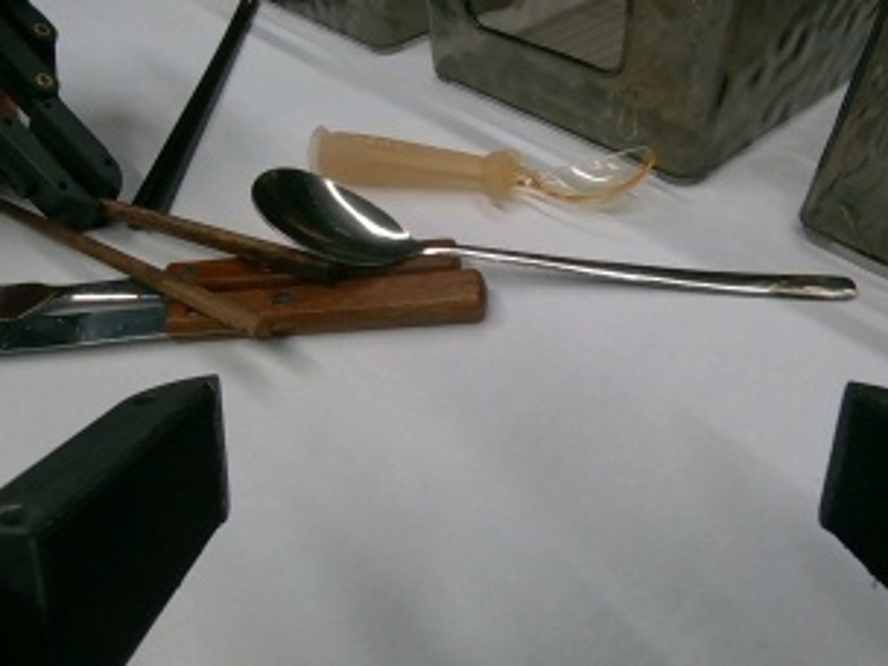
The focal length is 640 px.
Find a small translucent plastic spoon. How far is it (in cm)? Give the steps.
Pixel: (357, 159)
Edge pixels: (310, 159), (642, 177)
Span in the image = sqrt((642 - 310)^2 + (177 - 159)^2) = 332 px
Physical span ≈ 12.5 cm
Depth = focal length * physical span / span in the image = 640 * 12.5 / 332 = 24.1 cm
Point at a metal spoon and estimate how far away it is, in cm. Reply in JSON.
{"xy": [311, 208], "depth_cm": 19.1}
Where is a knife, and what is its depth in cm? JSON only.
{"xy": [422, 293], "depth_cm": 19.0}
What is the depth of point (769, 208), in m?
0.218
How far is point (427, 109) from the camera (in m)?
0.286
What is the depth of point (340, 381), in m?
0.182
